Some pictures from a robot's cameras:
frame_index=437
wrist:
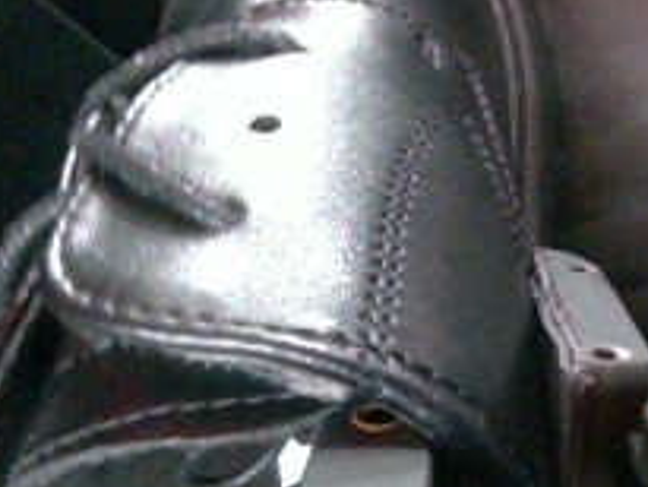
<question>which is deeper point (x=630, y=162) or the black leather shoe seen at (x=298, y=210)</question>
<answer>point (x=630, y=162)</answer>
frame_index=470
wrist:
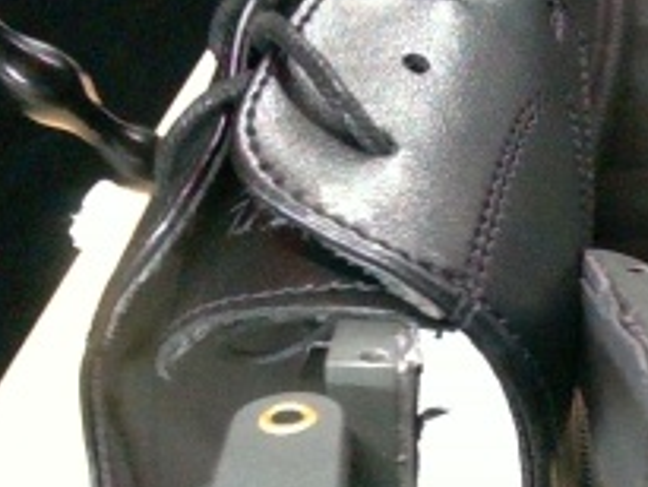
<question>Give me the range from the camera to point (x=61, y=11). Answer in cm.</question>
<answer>108.9</answer>
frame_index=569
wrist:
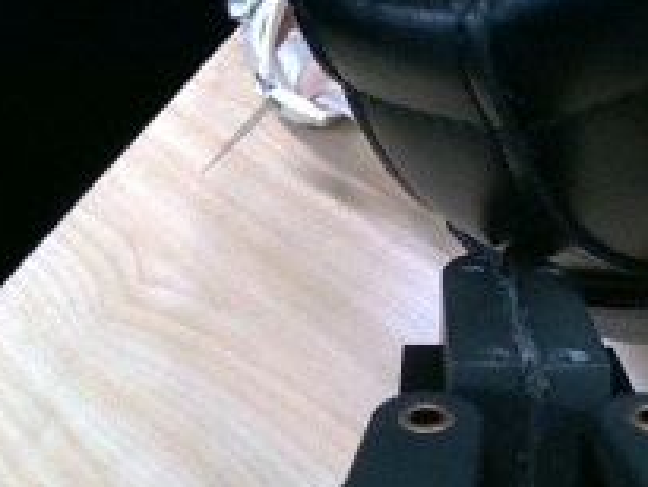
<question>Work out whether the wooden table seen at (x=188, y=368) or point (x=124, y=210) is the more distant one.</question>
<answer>point (x=124, y=210)</answer>
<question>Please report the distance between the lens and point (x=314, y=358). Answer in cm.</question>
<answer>29.6</answer>
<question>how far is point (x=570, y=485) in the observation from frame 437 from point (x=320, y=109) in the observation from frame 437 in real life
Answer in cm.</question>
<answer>5.4</answer>
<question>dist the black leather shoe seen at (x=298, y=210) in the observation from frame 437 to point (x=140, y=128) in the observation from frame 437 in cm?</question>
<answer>2.3</answer>
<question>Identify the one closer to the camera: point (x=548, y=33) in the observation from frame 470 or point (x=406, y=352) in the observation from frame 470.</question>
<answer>point (x=406, y=352) in the observation from frame 470</answer>
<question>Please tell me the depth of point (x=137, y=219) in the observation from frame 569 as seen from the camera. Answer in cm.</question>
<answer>40.3</answer>
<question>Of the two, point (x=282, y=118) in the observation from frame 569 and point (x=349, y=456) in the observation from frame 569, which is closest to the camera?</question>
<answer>point (x=349, y=456) in the observation from frame 569</answer>
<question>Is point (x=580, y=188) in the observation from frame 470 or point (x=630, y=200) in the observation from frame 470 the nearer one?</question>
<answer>point (x=580, y=188) in the observation from frame 470</answer>
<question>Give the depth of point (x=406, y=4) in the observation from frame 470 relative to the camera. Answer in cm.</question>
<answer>11.1</answer>
